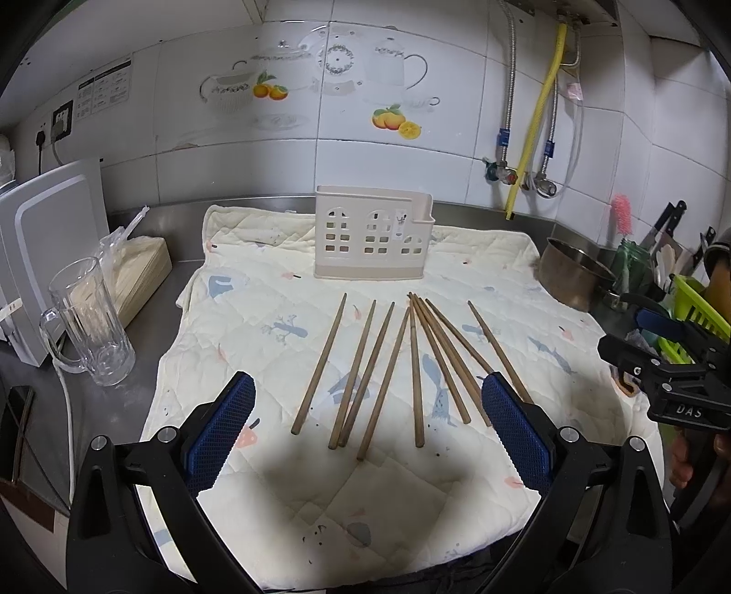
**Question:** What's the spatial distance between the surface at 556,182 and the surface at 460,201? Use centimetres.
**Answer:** 31.3 cm

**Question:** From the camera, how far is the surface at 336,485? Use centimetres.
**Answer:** 18.5 cm

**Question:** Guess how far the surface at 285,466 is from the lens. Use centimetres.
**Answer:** 19.2 cm

